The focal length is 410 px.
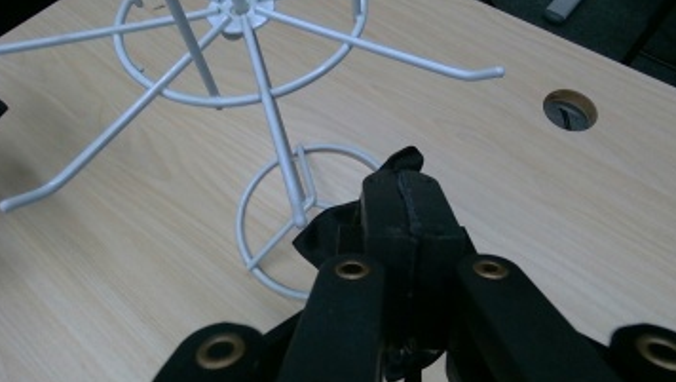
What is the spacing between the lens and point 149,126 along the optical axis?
0.400 metres

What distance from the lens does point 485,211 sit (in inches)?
13.18

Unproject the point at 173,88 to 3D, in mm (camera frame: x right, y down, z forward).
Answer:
(-164, -103, 418)

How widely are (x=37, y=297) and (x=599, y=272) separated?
43.5cm

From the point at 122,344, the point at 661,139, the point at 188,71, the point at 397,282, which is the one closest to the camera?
the point at 397,282

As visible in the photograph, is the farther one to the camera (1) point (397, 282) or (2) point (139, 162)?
(2) point (139, 162)

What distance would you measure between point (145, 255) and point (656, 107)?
1.548ft

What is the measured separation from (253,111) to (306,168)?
86 millimetres

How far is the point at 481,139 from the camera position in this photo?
365 millimetres

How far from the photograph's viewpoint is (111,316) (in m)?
0.322

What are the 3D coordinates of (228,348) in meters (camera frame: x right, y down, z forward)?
(-0.016, 0.023, 0.063)

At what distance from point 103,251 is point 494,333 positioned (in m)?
0.359

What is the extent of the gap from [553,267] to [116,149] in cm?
39.2

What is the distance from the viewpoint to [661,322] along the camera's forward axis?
28.7 centimetres

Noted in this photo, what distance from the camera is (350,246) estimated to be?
94 mm

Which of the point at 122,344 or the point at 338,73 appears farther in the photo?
the point at 338,73

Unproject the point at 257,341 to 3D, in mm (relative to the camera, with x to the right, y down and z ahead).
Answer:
(-12, 22, 62)

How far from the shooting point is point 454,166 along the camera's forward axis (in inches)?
14.00

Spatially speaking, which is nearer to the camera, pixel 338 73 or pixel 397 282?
pixel 397 282

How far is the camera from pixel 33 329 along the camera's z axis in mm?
323

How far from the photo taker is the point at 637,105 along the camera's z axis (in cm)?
36.8

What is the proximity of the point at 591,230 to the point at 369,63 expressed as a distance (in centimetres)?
25.3

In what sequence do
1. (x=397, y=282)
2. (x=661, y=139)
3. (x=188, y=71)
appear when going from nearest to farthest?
(x=397, y=282) < (x=661, y=139) < (x=188, y=71)
